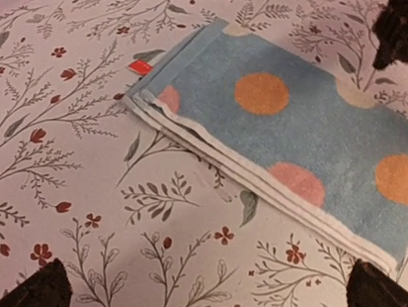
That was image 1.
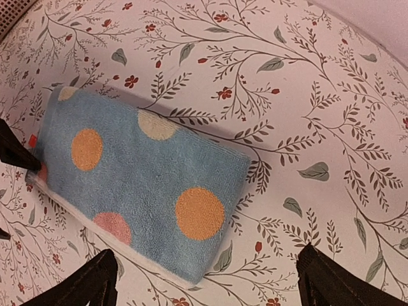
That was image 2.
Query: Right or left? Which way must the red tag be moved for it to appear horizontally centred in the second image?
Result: right
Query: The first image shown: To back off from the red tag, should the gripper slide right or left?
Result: right
